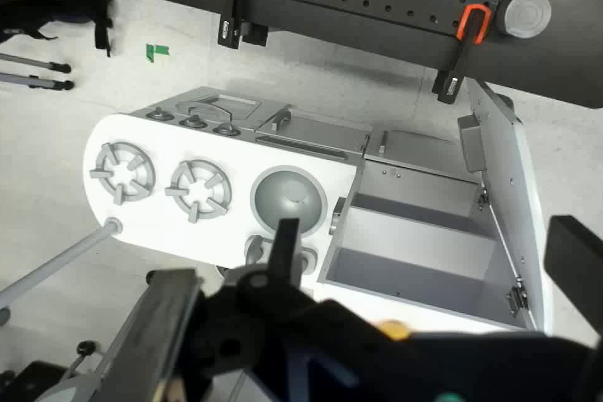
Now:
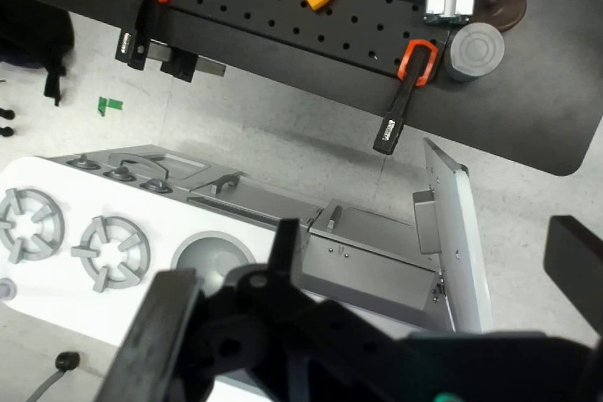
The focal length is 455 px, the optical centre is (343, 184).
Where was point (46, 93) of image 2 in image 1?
[97, 45]
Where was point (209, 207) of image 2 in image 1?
[276, 145]
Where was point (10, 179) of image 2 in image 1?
[102, 135]
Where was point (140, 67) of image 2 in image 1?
[236, 46]
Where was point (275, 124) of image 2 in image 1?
[314, 55]
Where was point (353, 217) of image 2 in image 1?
[400, 140]
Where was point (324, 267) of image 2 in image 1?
[378, 187]
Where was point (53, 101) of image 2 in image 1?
[105, 53]
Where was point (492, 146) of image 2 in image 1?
[537, 88]
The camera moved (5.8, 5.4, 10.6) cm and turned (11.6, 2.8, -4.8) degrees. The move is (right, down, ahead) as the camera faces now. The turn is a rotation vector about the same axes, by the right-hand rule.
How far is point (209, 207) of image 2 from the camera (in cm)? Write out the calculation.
In image 1: (276, 145)
Lens distortion: small
With the camera's turn undone = (276, 145) rotated by (-11.6, -2.8, 4.8) degrees = (253, 231)
Disparity in x = 253 − 209 = 44 px
Pixels from centre = 253 − 343 = -90 px
Depth = (focal length × move right − pixels from centre × move ahead) ÷ disparity = (455 × 5.8 − (-90) × 10.6) ÷ 44 = (2639 − (-954)) ÷ 44 = 3593 ÷ 44 = 81.7 cm
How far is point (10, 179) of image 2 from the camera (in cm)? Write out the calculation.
In image 1: (102, 135)
Lens distortion: small
With the camera's turn undone = (102, 135) rotated by (-11.6, -2.8, 4.8) degrees = (75, 206)
Disparity in x = 75 − 10 = 65 px
Pixels from centre = 75 − 343 = -268 px
Depth = (focal length × move right − pixels from centre × move ahead) ÷ disparity = (455 × 5.8 − (-268) × 10.6) ÷ 65 = (2639 − (-2840.8)) ÷ 65 = 5479.8 ÷ 65 = 84.3 cm
